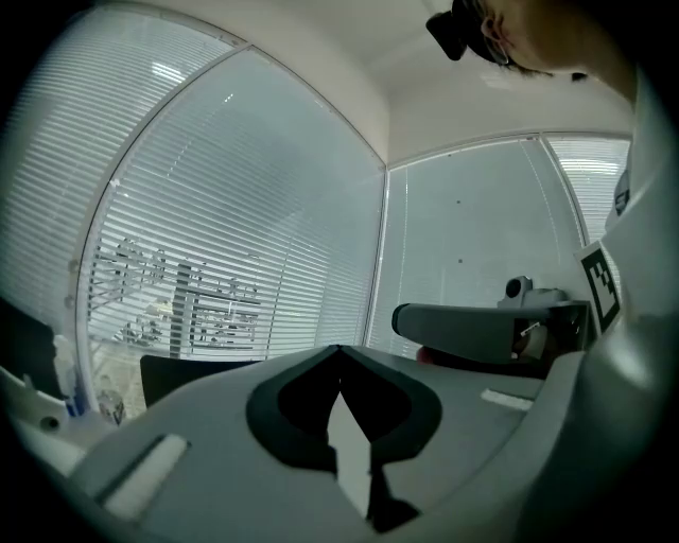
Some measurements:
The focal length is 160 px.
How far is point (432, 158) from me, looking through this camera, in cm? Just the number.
85.8
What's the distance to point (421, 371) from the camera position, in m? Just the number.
0.063
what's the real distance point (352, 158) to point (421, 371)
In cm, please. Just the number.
99.4
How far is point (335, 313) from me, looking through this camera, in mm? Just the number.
722
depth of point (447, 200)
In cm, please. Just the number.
76.4
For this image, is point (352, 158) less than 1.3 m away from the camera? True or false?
True
